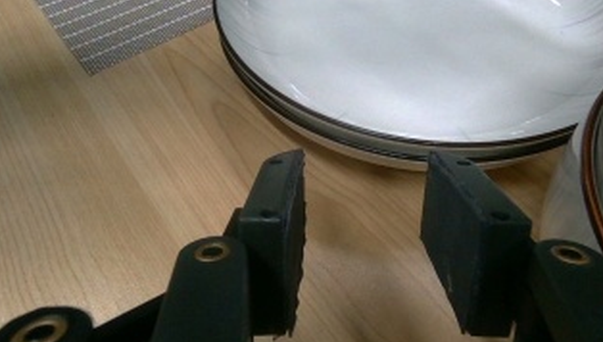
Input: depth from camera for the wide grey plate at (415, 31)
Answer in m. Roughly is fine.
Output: 0.20 meters
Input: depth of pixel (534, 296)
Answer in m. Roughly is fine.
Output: 0.06 meters
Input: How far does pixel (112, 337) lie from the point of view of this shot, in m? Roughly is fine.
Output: 0.06 meters
